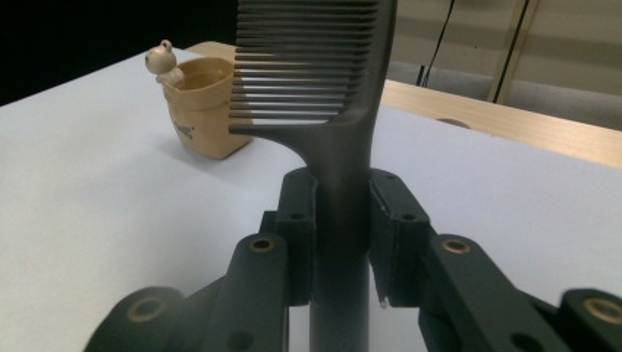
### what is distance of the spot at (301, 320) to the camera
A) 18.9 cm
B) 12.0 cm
A

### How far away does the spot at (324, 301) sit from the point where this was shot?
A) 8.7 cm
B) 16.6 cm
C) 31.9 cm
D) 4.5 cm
A

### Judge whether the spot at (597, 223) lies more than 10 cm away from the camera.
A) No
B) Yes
B

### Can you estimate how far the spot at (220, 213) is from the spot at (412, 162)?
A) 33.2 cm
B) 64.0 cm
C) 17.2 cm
C

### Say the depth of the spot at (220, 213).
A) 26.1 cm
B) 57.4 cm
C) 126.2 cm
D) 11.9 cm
A

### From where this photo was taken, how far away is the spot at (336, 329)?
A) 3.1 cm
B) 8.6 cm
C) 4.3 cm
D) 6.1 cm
B

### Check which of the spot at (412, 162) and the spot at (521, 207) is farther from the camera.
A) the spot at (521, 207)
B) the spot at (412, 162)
B

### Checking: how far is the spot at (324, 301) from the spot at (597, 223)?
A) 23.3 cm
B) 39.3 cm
A

